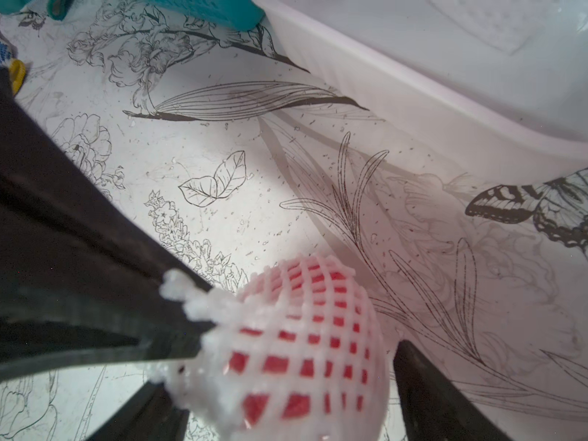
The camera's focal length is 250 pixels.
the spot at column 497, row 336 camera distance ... 13.6 cm
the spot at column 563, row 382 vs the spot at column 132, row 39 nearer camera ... the spot at column 563, row 382
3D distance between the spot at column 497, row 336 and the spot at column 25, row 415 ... 36.2 cm
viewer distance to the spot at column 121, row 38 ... 28.3 cm
